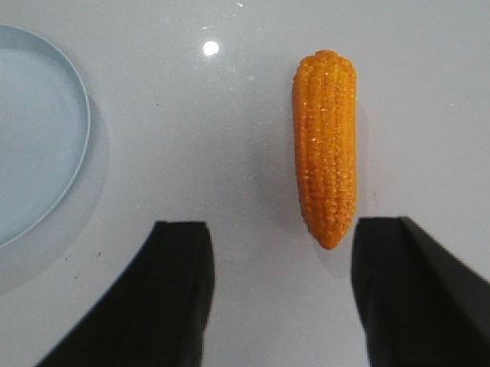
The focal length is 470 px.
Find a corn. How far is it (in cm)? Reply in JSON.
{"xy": [324, 80], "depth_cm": 32.2}
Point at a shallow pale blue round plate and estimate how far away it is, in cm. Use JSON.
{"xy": [30, 109], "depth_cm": 37.9}
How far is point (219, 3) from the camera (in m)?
0.402
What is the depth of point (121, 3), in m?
0.410
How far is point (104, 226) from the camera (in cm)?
34.2
